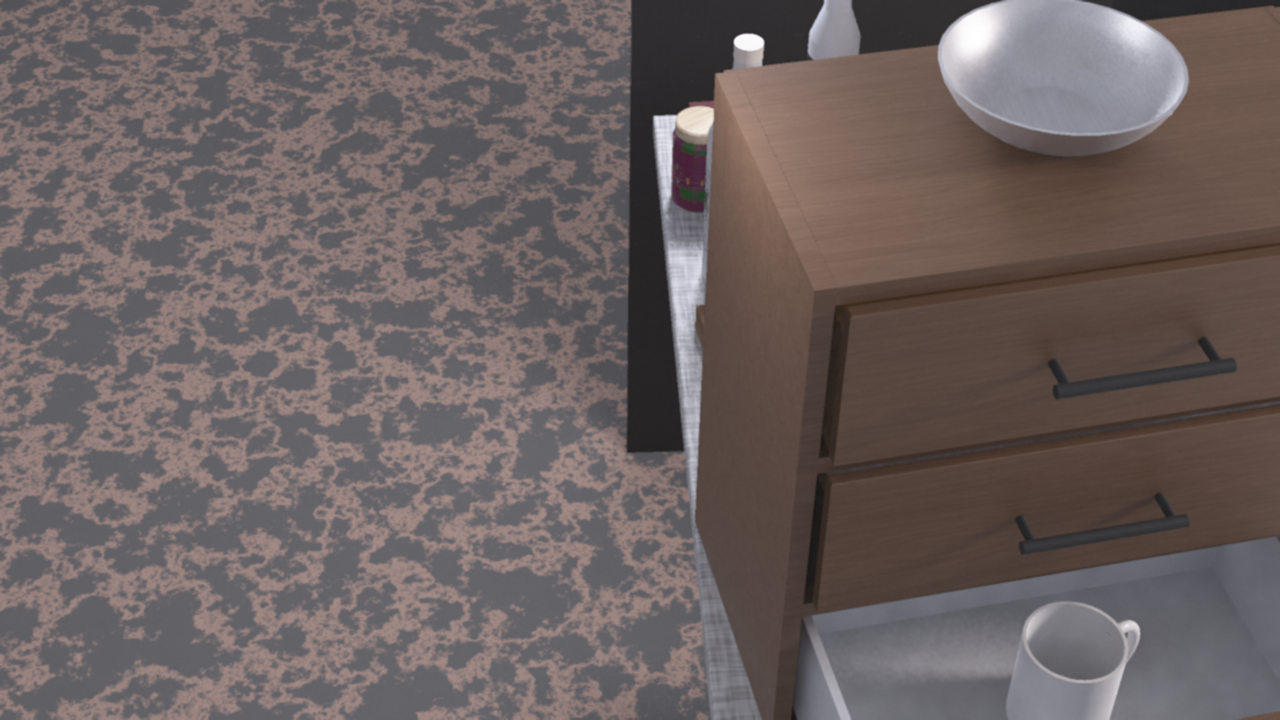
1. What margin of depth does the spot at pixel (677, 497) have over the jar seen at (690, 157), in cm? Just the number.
100
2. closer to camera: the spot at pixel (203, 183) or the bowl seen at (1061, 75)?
bowl seen at (1061, 75)
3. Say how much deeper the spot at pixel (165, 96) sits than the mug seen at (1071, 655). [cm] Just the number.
233
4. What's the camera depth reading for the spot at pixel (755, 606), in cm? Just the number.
164
